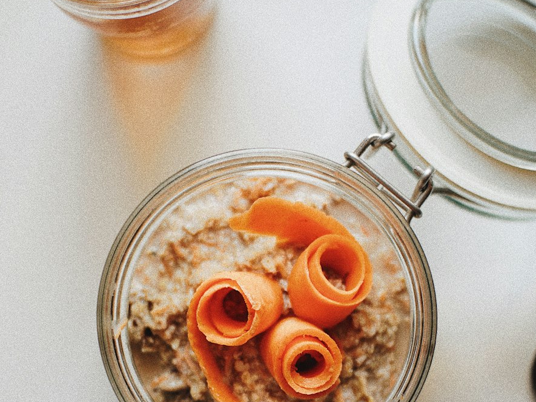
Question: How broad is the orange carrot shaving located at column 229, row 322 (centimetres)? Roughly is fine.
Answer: 2 centimetres

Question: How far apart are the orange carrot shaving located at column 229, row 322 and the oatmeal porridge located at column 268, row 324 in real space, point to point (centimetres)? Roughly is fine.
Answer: 1 centimetre

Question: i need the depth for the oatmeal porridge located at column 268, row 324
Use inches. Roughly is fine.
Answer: 8 inches

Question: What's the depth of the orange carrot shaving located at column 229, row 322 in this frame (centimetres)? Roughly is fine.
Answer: 21 centimetres

